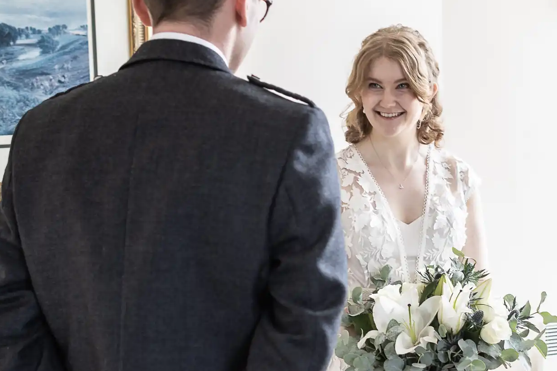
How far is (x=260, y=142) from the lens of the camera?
1044 mm

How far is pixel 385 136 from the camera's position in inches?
83.9

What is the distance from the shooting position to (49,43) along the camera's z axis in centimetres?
216

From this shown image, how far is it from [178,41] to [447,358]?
3.01ft

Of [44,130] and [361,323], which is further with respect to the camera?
[361,323]

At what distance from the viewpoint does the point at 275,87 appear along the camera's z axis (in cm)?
112

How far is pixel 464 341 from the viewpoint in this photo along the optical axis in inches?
63.1

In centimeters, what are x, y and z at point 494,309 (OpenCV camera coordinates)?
(46, 27, 164)

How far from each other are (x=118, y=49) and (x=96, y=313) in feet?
4.18

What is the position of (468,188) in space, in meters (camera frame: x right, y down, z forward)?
(0.53, 0.01, 2.15)

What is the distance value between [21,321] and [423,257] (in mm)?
1143

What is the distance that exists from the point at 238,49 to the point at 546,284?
2082 mm

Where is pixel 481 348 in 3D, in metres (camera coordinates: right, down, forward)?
(0.43, 0.34, 1.61)

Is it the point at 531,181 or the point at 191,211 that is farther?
the point at 531,181

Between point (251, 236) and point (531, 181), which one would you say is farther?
point (531, 181)

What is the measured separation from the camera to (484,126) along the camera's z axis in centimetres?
274

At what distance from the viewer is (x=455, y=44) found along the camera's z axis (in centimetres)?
268

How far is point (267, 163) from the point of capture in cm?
104

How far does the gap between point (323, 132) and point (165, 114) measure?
0.73 ft

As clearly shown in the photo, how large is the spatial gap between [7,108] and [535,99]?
1.80m

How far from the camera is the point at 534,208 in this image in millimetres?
2820

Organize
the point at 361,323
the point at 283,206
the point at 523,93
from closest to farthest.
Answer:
the point at 283,206
the point at 361,323
the point at 523,93

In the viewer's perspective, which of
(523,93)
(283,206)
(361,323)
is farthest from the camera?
(523,93)
